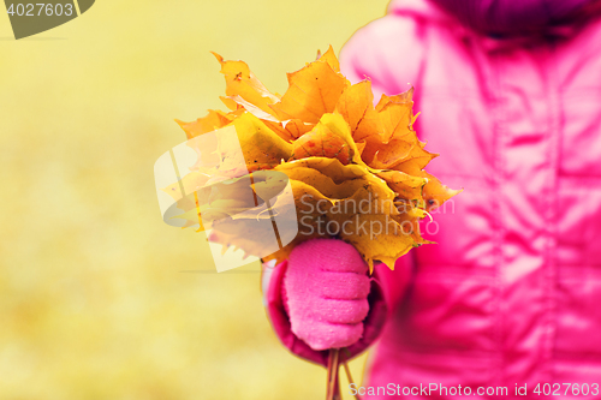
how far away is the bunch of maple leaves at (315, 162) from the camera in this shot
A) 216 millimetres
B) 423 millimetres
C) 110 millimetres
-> B)
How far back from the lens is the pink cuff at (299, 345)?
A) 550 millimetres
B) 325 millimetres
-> A)
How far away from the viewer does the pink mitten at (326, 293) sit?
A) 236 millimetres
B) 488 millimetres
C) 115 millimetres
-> B)
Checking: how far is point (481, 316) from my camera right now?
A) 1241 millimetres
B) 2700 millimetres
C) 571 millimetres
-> C)
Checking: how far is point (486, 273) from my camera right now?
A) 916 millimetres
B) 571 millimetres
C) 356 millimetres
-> B)
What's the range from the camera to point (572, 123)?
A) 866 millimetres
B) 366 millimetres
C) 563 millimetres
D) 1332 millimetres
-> C)
